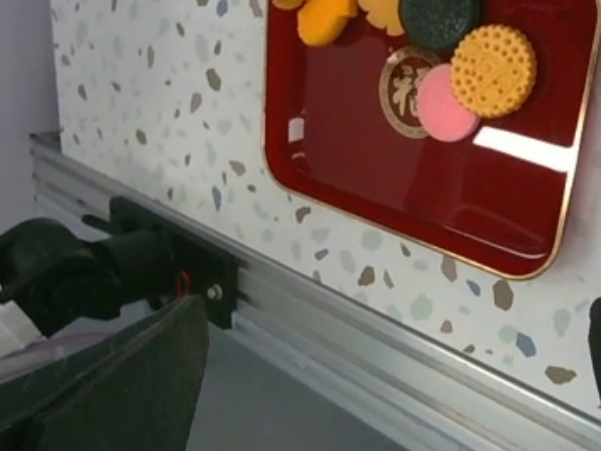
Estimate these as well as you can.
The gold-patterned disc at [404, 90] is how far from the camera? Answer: 40.4 centimetres.
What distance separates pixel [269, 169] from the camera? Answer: 48.8 centimetres.
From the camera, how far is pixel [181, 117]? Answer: 60.0 centimetres.
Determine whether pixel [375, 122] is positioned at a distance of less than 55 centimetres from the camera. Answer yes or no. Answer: Yes.
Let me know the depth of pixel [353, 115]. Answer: 44.2 centimetres.
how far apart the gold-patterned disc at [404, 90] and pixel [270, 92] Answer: 10.9 centimetres.
